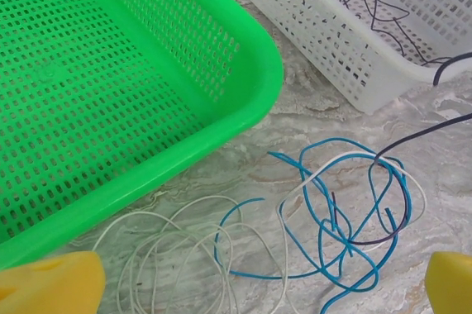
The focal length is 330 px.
(1) Does the gripper move away from the green plastic basket seen at (239, 73) when it travels right? True or false?
Solution: True
(2) Left or right: which way does the white plastic basket seen at (355, 56) travel to reach the green plastic basket seen at (239, 73) in this shot?
Solution: Left
(3) Moving the gripper 50cm ahead, are its fingertips left short of the white plastic basket seen at (355, 56)? True or false?
Solution: False
